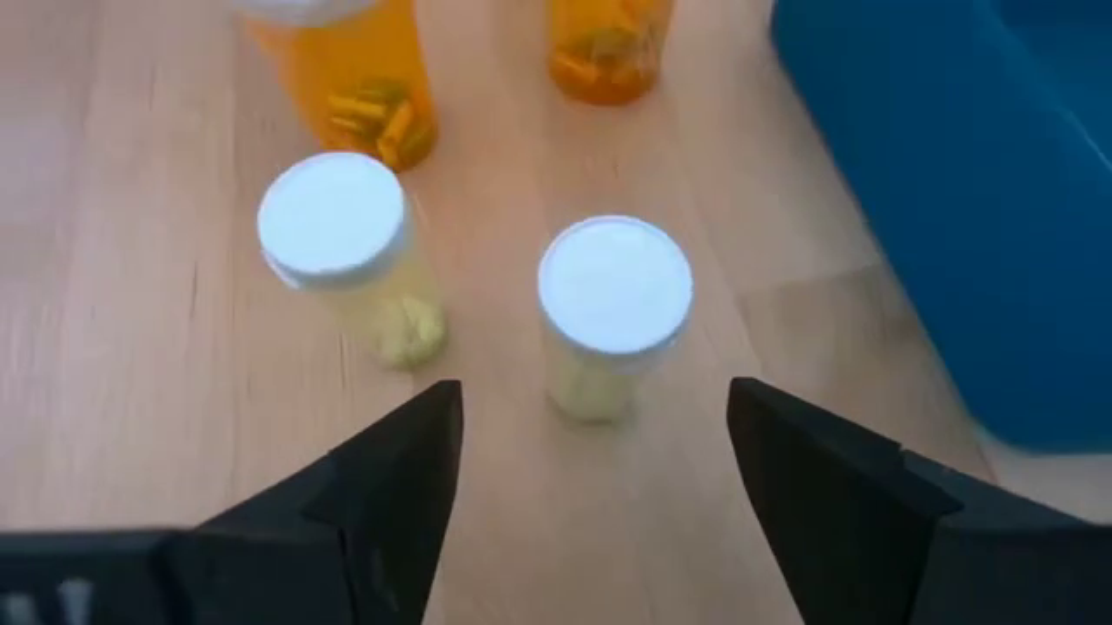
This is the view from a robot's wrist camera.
true width of the white cap at (615, 269) = 0.026m
the white cap at (615, 269) to the small bottle at (337, 228) dist = 0.048m
depth at the small bottle at (337, 228) = 0.097m
